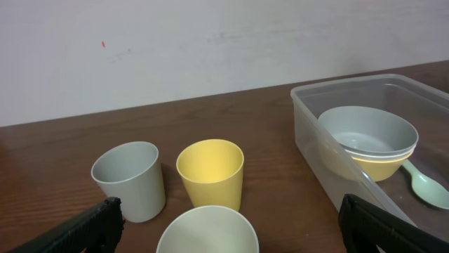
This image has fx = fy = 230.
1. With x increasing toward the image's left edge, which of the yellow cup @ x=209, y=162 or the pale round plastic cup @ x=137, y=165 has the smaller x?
The yellow cup.
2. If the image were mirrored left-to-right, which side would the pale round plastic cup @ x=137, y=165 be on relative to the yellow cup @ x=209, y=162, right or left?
Right.
